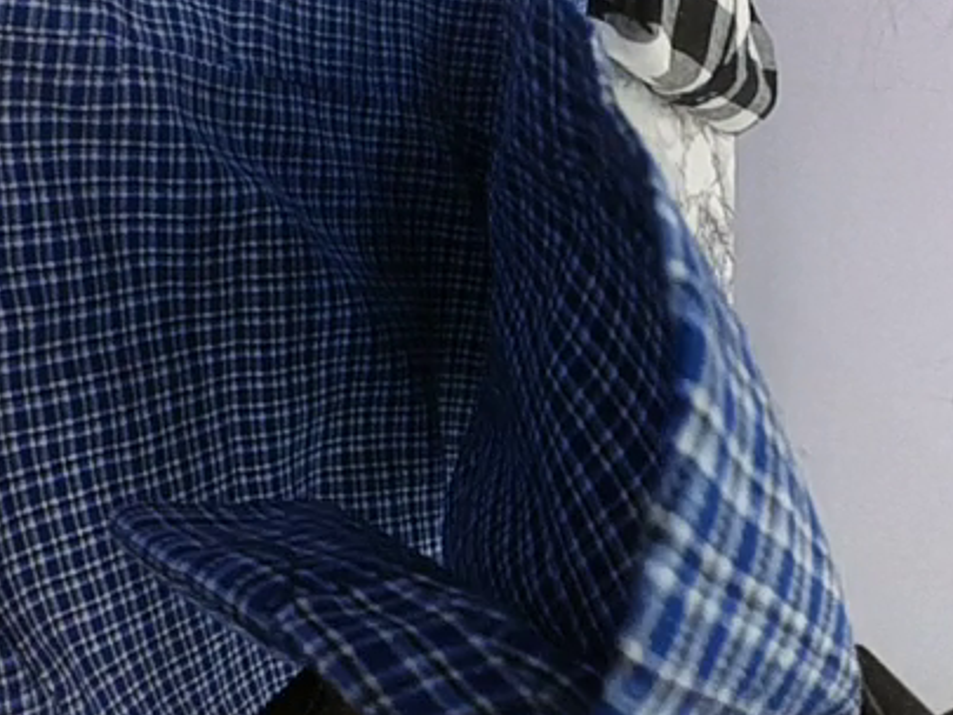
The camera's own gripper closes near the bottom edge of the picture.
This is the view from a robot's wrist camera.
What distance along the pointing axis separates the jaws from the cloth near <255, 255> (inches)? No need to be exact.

5 inches

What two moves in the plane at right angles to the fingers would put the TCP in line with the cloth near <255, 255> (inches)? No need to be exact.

4 inches left, 0 inches up

